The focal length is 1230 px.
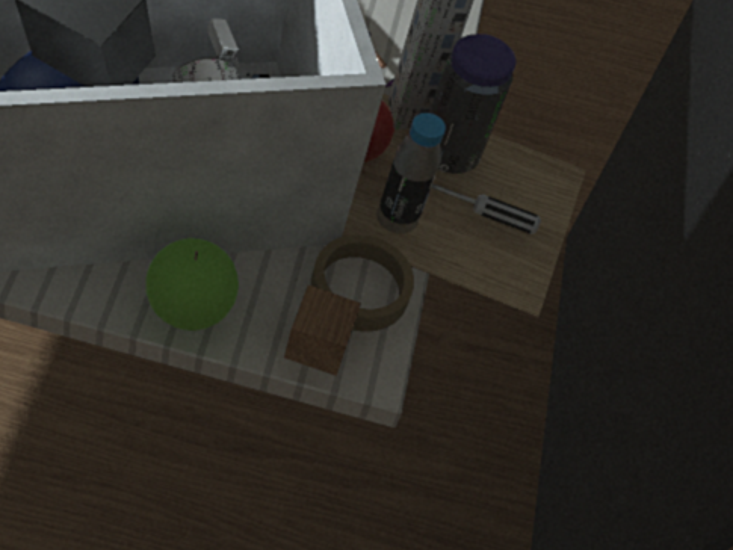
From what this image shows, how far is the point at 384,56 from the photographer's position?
1362 mm

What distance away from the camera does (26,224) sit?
3.467ft

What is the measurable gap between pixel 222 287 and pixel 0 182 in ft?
0.685

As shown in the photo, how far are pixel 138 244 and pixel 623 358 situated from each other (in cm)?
73.8

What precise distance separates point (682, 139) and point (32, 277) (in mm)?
889

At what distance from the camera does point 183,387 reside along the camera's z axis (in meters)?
1.867

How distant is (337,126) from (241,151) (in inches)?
3.37

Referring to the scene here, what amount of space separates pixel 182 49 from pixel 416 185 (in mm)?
305

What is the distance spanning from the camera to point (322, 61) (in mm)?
1148

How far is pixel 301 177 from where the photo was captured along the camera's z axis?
1.097 meters

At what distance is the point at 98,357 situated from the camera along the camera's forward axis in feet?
6.131

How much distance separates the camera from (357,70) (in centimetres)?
104.7

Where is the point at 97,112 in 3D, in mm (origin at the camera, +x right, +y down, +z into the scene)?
(-214, -129, 965)

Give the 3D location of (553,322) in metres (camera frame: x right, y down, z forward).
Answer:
(0.310, 0.079, 2.078)

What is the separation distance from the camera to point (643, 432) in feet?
4.719

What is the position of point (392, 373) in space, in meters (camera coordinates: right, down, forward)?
(0.023, 0.090, 1.121)

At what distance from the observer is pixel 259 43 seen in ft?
4.241
